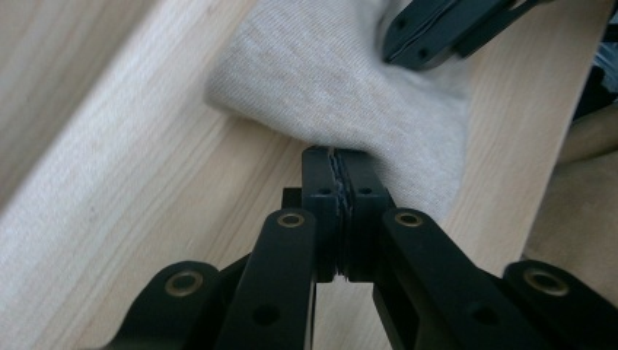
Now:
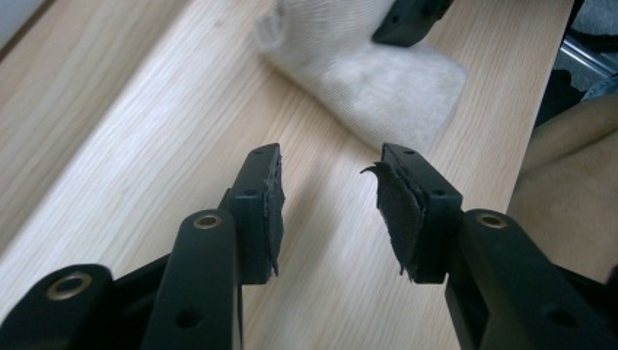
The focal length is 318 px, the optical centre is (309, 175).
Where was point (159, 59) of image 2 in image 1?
[136, 53]
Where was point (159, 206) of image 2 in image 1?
[136, 238]
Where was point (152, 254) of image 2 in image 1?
[128, 295]
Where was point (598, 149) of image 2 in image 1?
out of view
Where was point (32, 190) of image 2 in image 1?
out of view
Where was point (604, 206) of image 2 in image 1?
out of view
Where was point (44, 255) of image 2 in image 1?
out of view
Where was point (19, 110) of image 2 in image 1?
out of view
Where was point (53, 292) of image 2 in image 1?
on the gripper
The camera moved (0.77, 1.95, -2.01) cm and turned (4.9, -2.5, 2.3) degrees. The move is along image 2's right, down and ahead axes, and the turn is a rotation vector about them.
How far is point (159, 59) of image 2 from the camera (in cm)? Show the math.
In image 1: (136, 53)
Lens distortion: small
With the camera's turn undone = (136, 53) rotated by (-4.9, 2.5, -2.3) degrees = (154, 92)
Shift in y = 92 - 59 = 33 px
Pixels from centre = 92 - 175 = -83 px
Depth = (focal length * move down - pixels from centre * move ahead) / shift = (318 * 1.95 - (-83) * (-2.01)) / 33 = (620.1 - 166.83) / 33 = 453.27 / 33 = 13.7 cm
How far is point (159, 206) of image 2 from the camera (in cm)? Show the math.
In image 1: (136, 238)
Lens distortion: small
With the camera's turn undone = (136, 238) rotated by (-4.9, 2.5, -2.3) degrees = (153, 272)
Shift in y = 272 - 206 = 66 px
Pixels from centre = 272 - 175 = 97 px
Depth = (focal length * move down - pixels from centre * move ahead) / shift = (318 * 1.95 - 97 * (-2.01)) / 66 = (620.1 - (-194.97)) / 66 = 815.07 / 66 = 12.3 cm
